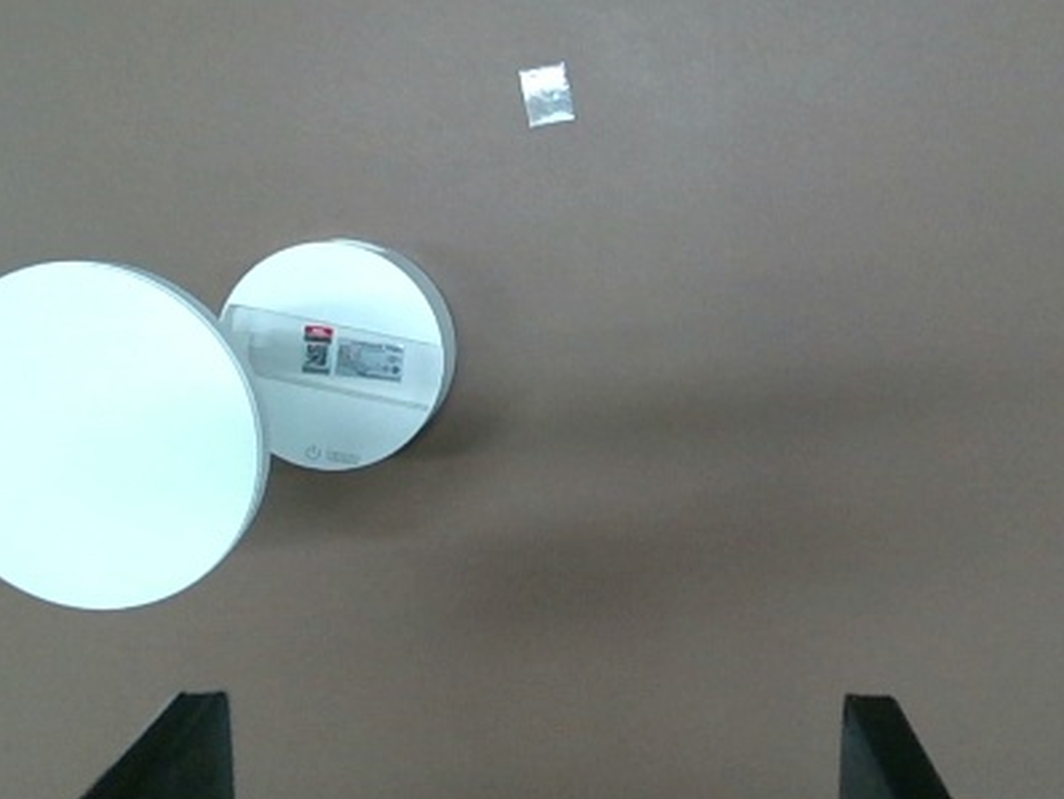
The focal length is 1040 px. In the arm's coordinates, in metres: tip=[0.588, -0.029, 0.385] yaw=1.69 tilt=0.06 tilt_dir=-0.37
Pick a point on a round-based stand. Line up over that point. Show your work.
Round-based stand: at (338, 327)
Going straight down, the gripper lands at: (606, 339)
Error right in the image ≈ -0.135 m
Error up in the image ≈ 0.013 m
Image right, in the arm's axes = (cos(yaw), sin(yaw)) = (cos(1.69), sin(1.69)) = (-0.119, 0.993)
Image up, in the arm's axes = (-sin(yaw), cos(yaw)) = (-0.993, -0.119)
Move = error right · image right + error up · image up = -0.135 · (-0.119, 0.993) + 0.013 · (-0.993, -0.119) = (0.003, -0.136) m
Target = tip + move = (0.588, -0.029) + (0.003, -0.136) = (0.591, -0.165) m
Distance to move = √(0.003² + (-0.136)²) = 0.136 m
Already lined up (within 0.02 m)? 0.136 ≥ 0.02, so no
